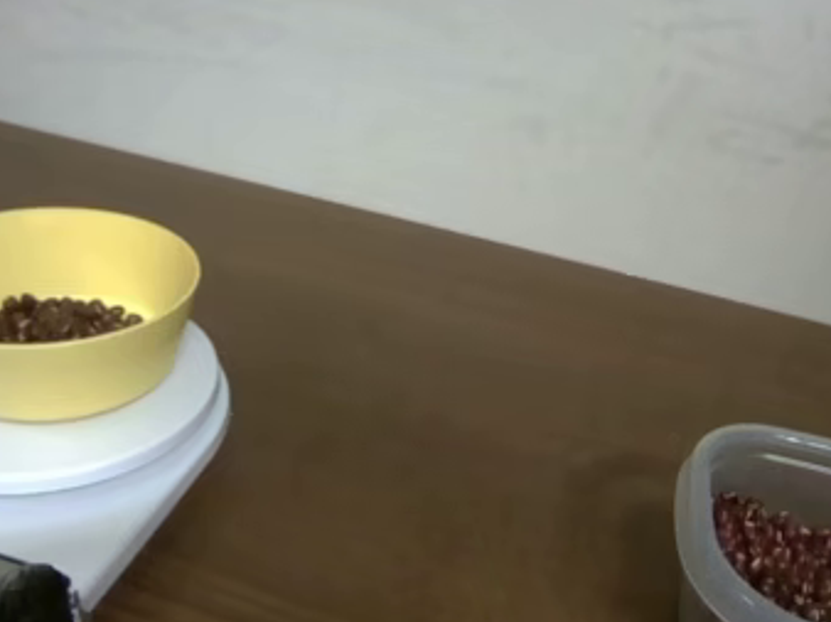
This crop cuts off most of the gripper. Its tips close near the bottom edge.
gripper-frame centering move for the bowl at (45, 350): Left by 15.2 centimeters and down by 5.7 centimeters.
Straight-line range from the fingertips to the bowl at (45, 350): 24.5 centimeters.
